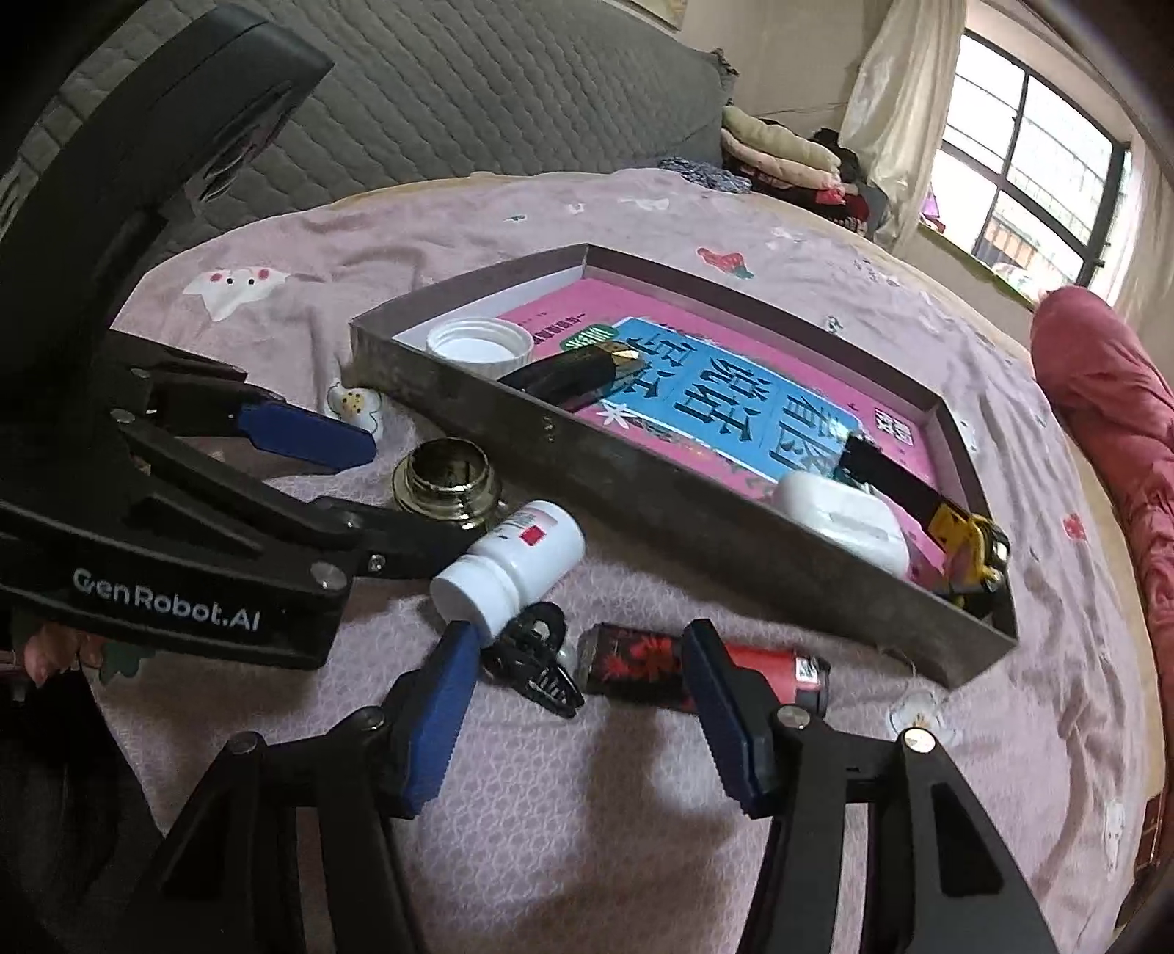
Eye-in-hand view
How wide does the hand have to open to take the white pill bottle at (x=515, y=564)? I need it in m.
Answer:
Roughly 0.024 metres.
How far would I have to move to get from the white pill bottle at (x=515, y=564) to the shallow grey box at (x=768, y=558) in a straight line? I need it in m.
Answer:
~0.078 metres
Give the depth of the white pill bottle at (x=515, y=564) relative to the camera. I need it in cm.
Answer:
12.4 centimetres, roughly.
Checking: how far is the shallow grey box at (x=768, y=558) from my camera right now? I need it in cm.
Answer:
Maybe 13.4 centimetres.
